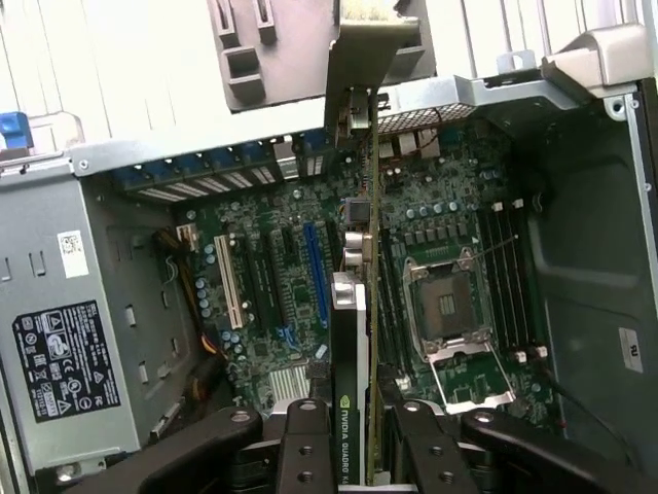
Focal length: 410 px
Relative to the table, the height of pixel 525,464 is 30 centimeters.
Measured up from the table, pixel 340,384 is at 26 centimeters.
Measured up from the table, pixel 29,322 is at 15 centimeters.
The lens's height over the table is 39 centimeters.
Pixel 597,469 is 31 centimeters above the table.
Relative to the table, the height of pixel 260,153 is 12 centimeters.
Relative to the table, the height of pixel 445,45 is 0 centimeters.
